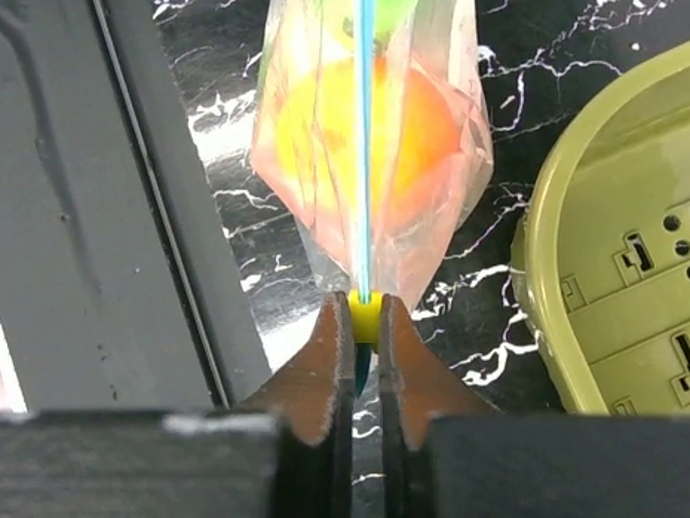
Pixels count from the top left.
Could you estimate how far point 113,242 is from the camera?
Approx. 39 cm
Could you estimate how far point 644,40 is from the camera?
Approx. 35 cm
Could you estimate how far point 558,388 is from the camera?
Approx. 33 cm
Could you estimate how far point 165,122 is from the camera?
Approx. 39 cm
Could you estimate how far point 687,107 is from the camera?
Approx. 33 cm
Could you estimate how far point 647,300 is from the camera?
Approx. 33 cm
